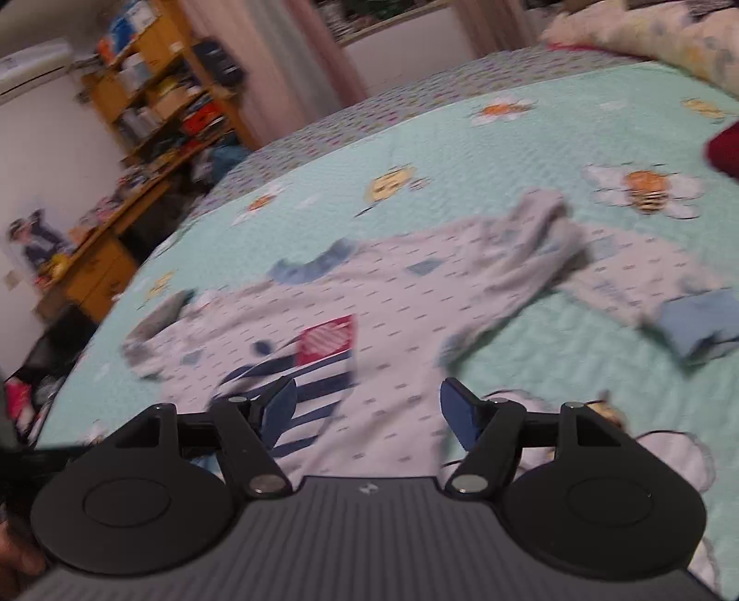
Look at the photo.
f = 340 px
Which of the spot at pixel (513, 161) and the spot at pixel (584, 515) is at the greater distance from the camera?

The spot at pixel (513, 161)

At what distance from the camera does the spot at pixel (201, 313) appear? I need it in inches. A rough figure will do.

~18 in

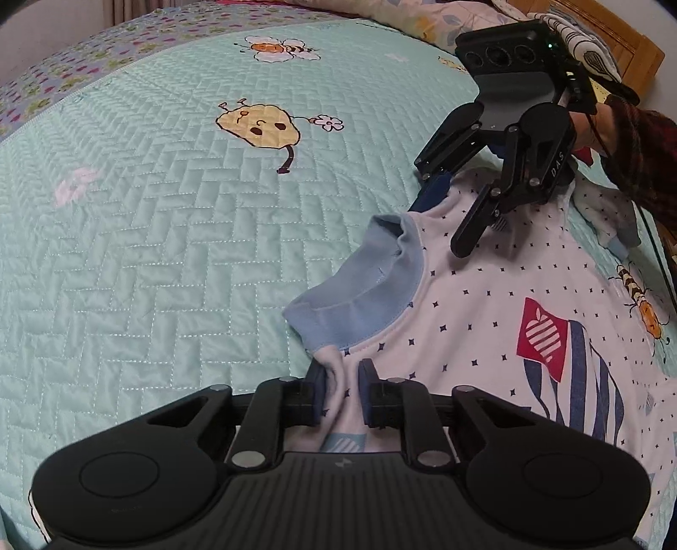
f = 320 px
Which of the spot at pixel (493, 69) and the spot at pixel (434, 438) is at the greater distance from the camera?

The spot at pixel (493, 69)

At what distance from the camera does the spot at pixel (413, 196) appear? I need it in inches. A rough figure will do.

~9 in

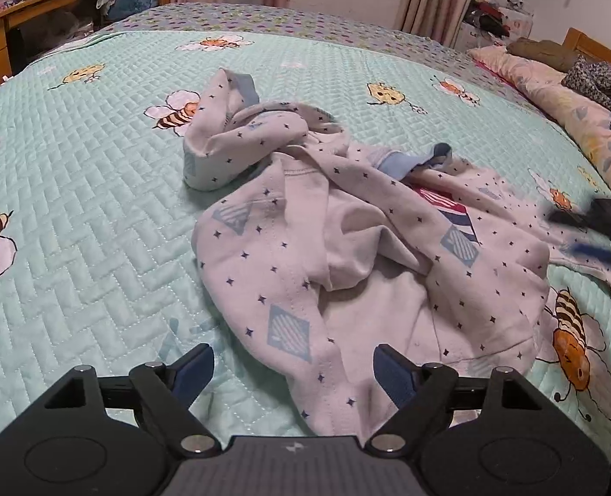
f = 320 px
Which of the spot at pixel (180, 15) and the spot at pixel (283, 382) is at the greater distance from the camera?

The spot at pixel (180, 15)

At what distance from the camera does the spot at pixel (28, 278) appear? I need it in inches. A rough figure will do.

~7 in

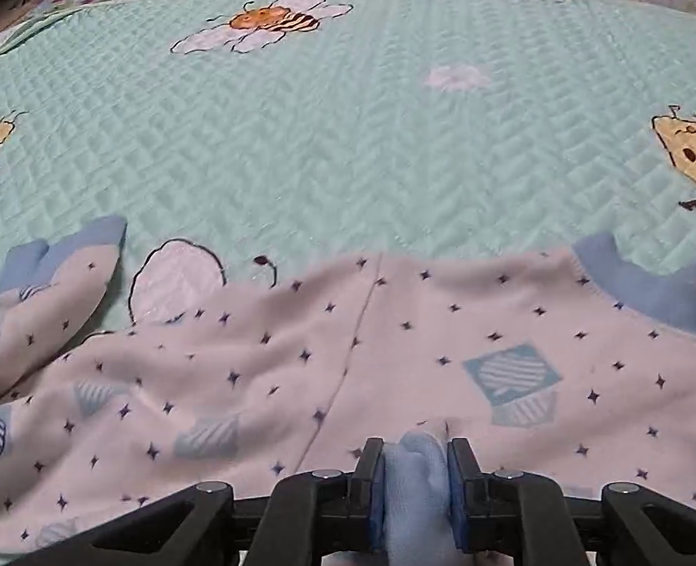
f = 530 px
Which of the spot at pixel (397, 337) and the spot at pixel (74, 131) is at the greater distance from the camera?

The spot at pixel (74, 131)

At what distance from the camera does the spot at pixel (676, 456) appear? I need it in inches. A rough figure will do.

~6 in

